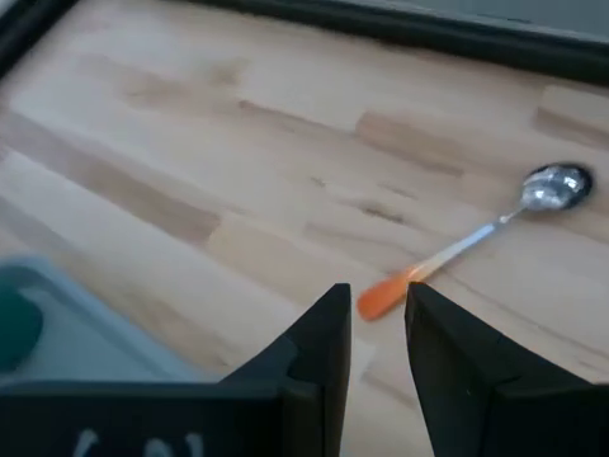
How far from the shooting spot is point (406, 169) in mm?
289

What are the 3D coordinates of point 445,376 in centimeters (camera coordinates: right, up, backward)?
(2.6, -2.7, -7.2)

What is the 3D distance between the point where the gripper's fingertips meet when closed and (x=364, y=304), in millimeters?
148

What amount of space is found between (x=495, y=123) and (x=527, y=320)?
14.1 centimetres

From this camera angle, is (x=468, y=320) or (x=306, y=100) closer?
(x=468, y=320)

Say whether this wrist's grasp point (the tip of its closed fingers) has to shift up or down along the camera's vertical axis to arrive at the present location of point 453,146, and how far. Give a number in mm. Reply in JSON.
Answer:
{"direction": "up", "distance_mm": 77}

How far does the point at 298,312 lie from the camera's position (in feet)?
0.88

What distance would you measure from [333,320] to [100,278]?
0.31 metres

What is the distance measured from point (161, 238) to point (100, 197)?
9.1 cm

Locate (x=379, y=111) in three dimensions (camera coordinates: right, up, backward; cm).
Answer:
(6.0, 9.2, -32.0)

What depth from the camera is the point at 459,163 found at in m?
0.28

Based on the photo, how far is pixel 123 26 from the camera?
1.678ft

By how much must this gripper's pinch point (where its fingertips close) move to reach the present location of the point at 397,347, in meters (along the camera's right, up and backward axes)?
(0.035, -0.051, -0.130)

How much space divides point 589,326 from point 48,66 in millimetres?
614

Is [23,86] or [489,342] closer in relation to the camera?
[489,342]

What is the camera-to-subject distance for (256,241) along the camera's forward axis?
304 mm

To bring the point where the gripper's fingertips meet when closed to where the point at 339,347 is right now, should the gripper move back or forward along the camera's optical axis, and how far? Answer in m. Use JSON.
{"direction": "back", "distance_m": 0.028}

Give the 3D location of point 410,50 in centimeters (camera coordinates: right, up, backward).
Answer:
(9.0, 15.0, -33.8)

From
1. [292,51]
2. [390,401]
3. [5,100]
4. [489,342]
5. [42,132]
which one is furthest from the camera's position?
[5,100]

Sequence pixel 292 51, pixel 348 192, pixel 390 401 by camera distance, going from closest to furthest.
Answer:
1. pixel 390 401
2. pixel 348 192
3. pixel 292 51

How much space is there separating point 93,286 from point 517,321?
1.011 ft

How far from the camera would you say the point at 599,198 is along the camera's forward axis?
236mm

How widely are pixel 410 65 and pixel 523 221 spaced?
163 mm

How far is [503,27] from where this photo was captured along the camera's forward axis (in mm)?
298

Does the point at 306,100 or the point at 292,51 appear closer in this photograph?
the point at 306,100

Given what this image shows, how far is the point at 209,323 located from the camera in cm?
28.7

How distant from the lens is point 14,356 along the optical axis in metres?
0.32
